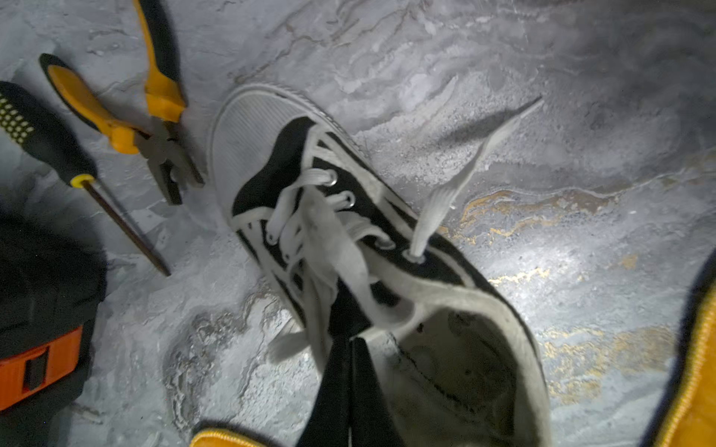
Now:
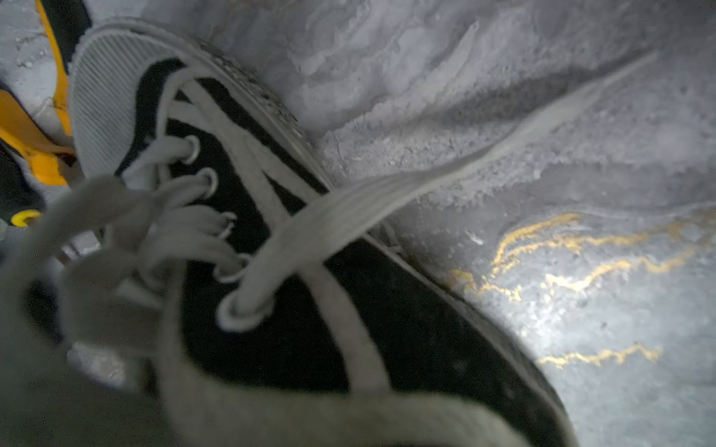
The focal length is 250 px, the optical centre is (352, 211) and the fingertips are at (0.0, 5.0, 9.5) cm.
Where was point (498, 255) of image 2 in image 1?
[463, 216]
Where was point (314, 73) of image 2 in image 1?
[353, 92]
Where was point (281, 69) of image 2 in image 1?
[329, 86]
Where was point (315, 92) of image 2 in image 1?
[353, 104]
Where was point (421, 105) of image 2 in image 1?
[422, 120]
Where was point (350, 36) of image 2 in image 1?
[379, 72]
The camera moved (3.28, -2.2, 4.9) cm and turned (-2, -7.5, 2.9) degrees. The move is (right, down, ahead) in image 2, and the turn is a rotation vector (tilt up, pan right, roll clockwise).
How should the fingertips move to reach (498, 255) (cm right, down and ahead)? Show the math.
Same point in image 1: (463, 216)
Lens distortion: small
Corrected for the turn = (463, 216) rotated by (2, 7.5, -2.9) degrees = (505, 200)
Disparity in y = 200 − 255 = -55 px
Pixels from centre = 200 − 211 = -11 px
Depth = (focal length × move down − pixels from centre × move ahead) / disparity = (250 × (-2.2) − (-11) × 4.9) / (-55) = (-550 − (-53.9)) / (-55) = -496.1 / (-55) = 9.0 cm
Right of the camera = (x − centre x) × depth / focal length = (498 − 352) × 9.0 / 250 = 5.3 cm
Down from the camera = (y − centre y) × depth / focal length = (255 − 211) × 9.0 / 250 = 1.6 cm
From the fingertips = (right, down, depth) − fingertips = (5.3, 1.6, 9.0) − (0.0, 5.0, 9.5) = (5.3, -3.4, -0.5) cm
Would the fingertips close on that exact spot? no
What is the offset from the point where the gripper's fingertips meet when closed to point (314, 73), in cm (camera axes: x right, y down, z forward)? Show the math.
Same point in image 1: (353, 92)
Lens distortion: small
Corrected for the turn = (353, 92) rotated by (2, 7.5, -2.9) degrees = (380, 79)
Disparity in x = 380 − 314 = 66 px
Pixels from centre = 380 − 352 = 28 px
Depth = (focal length × move right − pixels from centre × move ahead) / disparity = (250 × 3.28 − 28 × 4.9) / 66 = (820 − 137.2) / 66 = 682.8 / 66 = 10.3 cm
Right of the camera ≈ -1.5 cm
Down from the camera ≈ -5.3 cm
From the fingertips = (right, down, depth) − fingertips = (-1.5, -5.3, 10.3) − (0.0, 5.0, 9.5) = (-1.5, -10.3, 0.8) cm
Would the fingertips close on that exact spot? no
